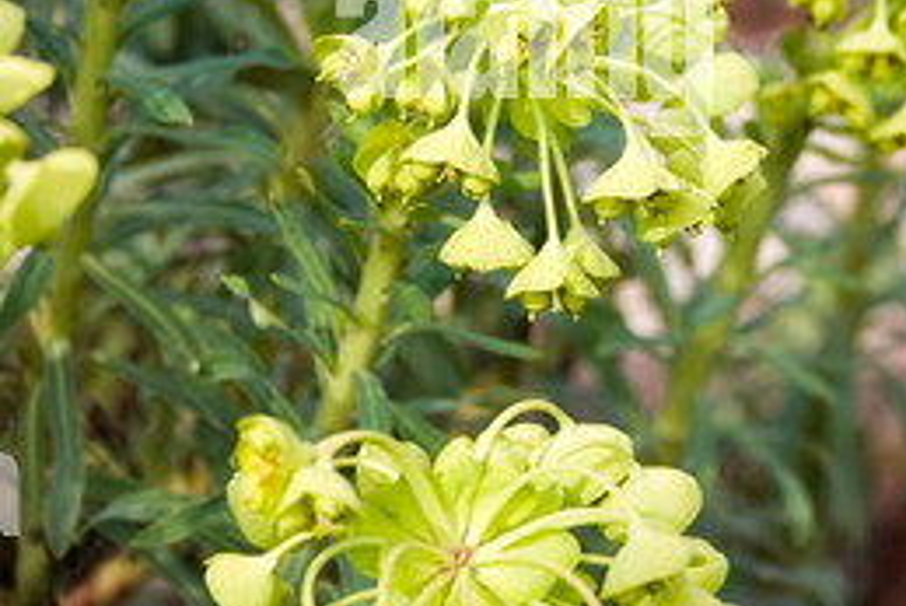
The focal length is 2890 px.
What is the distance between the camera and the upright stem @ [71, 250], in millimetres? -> 631 mm from the camera.
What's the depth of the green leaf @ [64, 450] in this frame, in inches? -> I'd estimate 24.4 in.
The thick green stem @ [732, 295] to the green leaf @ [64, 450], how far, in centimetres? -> About 17.2 cm, straight-line.
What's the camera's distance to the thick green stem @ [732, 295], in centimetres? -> It's about 70.1 cm away.
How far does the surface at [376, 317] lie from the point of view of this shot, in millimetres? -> Roughly 581 mm.
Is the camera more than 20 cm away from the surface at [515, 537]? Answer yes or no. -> yes
